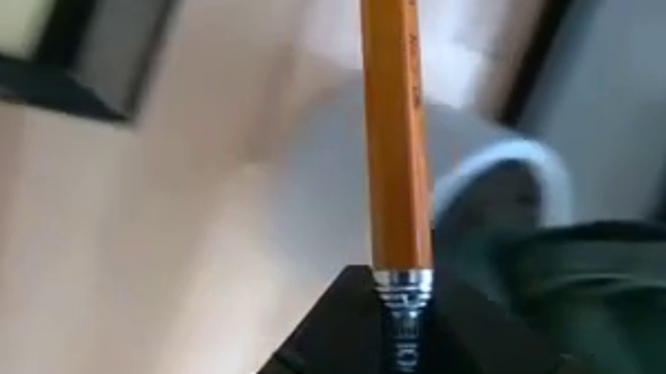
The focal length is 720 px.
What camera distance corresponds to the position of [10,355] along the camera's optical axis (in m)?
0.245

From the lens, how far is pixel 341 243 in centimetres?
25.8

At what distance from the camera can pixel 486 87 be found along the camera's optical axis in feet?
1.125

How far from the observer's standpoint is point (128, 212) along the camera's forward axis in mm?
252

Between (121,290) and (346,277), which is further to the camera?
(121,290)

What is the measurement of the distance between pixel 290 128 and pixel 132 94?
67 mm

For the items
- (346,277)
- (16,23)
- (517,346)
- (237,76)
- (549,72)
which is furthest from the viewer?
(549,72)

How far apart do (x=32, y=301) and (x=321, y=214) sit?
10.2cm

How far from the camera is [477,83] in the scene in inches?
13.29

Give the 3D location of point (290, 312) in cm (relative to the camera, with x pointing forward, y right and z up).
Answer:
(32.1, -1.9, -5.5)

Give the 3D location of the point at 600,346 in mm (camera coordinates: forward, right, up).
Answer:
(195, 73, -43)

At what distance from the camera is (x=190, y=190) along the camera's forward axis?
26.4 cm

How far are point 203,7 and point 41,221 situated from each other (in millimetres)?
87

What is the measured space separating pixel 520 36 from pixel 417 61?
0.267 m

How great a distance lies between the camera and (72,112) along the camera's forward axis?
0.737 ft

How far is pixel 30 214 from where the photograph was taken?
231 millimetres

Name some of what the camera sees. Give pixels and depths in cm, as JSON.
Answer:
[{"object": "orange pencil", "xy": [388, 52], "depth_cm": 9.3}]

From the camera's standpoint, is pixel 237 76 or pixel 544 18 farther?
pixel 544 18
